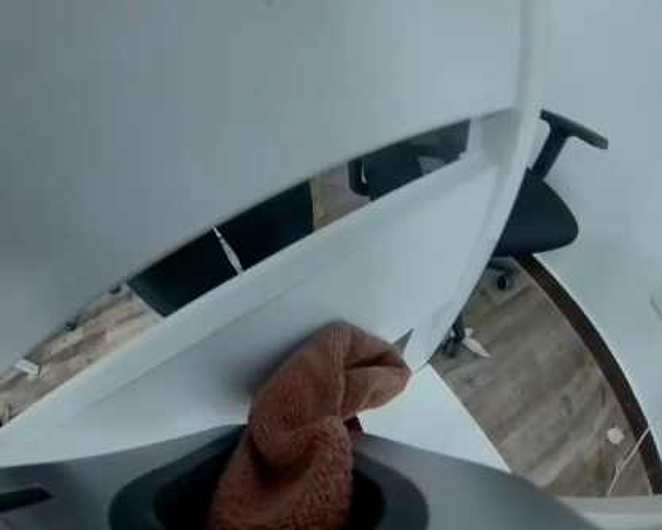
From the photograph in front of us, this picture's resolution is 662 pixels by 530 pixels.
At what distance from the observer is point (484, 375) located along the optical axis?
676mm

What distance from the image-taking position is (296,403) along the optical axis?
0.265 ft

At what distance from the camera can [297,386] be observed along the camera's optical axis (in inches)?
3.41

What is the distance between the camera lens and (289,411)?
7.8 centimetres

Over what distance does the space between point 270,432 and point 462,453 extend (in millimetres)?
308

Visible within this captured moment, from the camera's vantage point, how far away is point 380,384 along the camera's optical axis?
113mm

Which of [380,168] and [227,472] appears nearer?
[227,472]

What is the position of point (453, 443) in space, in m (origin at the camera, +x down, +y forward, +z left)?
(0.216, 0.246, -0.166)

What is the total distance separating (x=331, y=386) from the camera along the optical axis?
9.1cm

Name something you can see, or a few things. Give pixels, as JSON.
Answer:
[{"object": "cloth", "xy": [305, 433]}]

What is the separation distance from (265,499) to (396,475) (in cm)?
4.3

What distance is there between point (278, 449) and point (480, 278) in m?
1.027

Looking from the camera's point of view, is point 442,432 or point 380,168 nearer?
point 442,432

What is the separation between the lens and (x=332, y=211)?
46.42 inches

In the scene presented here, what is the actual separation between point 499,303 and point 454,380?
35.4cm

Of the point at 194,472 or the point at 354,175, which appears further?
the point at 354,175

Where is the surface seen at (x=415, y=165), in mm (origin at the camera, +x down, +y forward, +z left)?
(-270, 644, -233)

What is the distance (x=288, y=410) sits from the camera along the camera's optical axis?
78 millimetres
